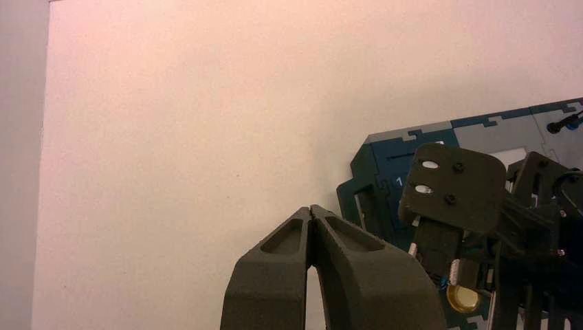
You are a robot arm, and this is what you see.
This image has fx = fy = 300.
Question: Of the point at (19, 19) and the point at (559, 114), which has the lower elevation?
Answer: The point at (19, 19).

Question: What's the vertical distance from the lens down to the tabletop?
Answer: 40.4 centimetres.

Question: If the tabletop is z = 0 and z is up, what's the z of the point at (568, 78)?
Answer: 0.0 centimetres.

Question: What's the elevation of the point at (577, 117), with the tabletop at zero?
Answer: 9.4 centimetres.

